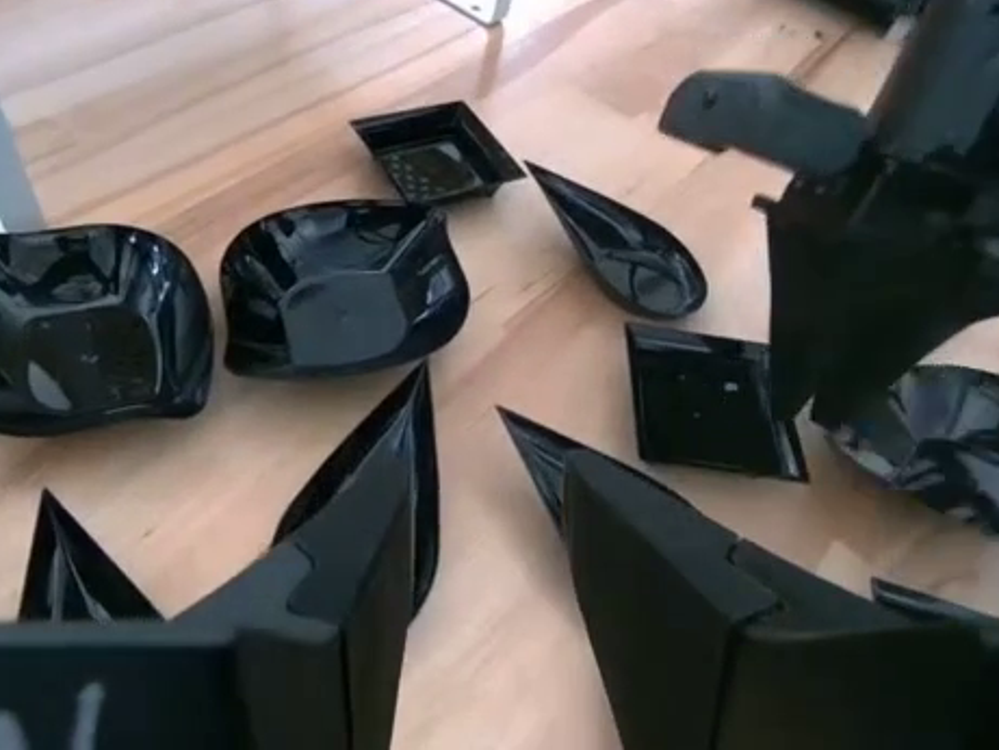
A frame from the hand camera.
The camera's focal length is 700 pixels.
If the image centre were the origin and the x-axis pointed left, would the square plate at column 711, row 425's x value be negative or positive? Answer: Negative
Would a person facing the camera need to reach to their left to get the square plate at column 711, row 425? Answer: Yes
